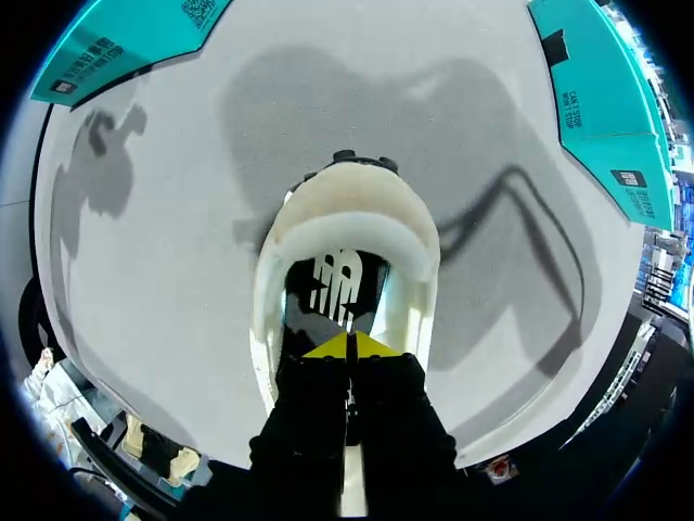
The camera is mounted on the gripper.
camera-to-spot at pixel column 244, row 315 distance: 17.5cm
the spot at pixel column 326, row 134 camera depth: 15.2cm
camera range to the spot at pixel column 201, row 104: 13.6cm
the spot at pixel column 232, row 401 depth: 19.5cm
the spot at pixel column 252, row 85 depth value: 13.8cm
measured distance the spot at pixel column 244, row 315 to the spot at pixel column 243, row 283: 2.9cm
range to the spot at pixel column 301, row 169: 15.6cm
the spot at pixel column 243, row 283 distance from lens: 16.9cm
